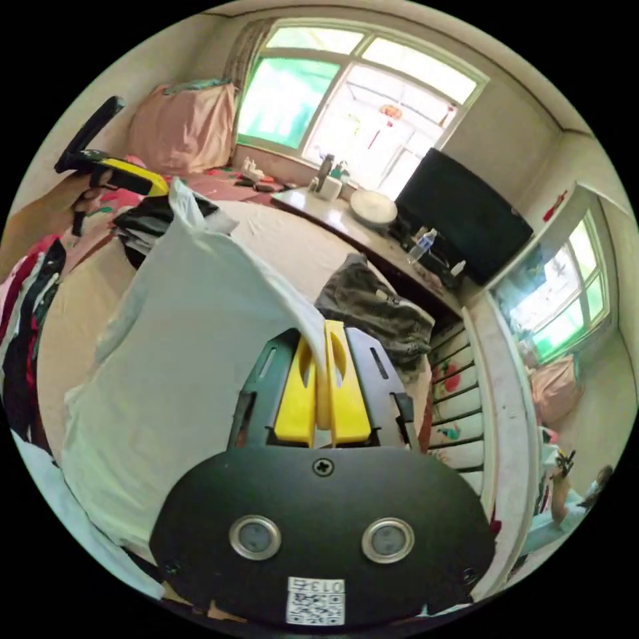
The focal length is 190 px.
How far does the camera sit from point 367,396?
0.071 metres

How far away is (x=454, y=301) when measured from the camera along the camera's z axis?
3.568 ft

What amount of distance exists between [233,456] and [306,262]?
70.5 cm

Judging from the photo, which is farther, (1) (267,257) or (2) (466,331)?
(2) (466,331)

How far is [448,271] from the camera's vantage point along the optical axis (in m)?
1.088

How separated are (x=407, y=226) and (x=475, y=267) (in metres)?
0.592

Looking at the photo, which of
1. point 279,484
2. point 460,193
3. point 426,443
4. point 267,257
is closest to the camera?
point 279,484

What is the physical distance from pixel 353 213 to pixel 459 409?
1344mm

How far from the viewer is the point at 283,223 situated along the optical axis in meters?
0.806

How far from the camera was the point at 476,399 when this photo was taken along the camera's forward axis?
2.214ft

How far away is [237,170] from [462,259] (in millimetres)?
2046

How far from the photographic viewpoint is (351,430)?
60 millimetres

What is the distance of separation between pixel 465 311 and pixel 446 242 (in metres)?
0.504

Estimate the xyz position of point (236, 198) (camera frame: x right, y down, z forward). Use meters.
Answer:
(-0.521, -0.778, 0.939)

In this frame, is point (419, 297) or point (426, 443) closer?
point (426, 443)

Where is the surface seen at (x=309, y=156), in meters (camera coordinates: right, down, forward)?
(-0.099, -1.486, 1.263)

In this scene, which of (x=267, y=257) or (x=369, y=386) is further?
(x=267, y=257)

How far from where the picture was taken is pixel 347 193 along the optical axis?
128.1 centimetres

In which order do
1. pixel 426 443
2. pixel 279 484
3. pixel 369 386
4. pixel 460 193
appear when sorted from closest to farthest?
pixel 279 484 < pixel 369 386 < pixel 426 443 < pixel 460 193

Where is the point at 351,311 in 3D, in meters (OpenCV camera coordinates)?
(0.090, -0.035, 0.529)

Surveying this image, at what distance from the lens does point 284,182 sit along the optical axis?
4.399 feet

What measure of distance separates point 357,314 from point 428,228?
3.648 feet

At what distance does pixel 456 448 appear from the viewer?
618 millimetres
